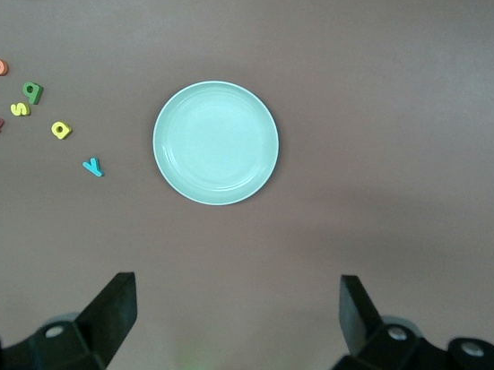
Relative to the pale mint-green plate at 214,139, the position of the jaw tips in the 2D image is lower.
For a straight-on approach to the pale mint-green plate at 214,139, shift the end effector 6.6 cm left and 4.0 cm up.
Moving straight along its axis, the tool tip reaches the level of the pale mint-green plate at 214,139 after 41.2 cm.
